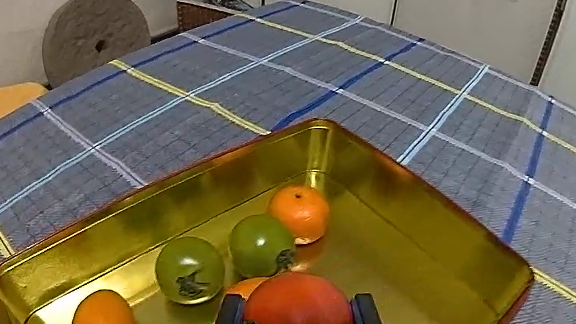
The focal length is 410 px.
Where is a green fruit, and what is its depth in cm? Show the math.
Location: (187, 267)
Edge pixels: (155, 270), (224, 270)
Apparent size = 224 - 155 = 69 px
Actual size ≈ 3.7 cm
Depth = focal length × actual size / apparent size = 410 × 3.7 / 69 = 22.0 cm
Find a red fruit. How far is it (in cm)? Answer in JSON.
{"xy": [301, 318], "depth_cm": 10.7}
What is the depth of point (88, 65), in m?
1.398
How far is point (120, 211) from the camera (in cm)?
21.0
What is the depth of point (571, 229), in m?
0.291
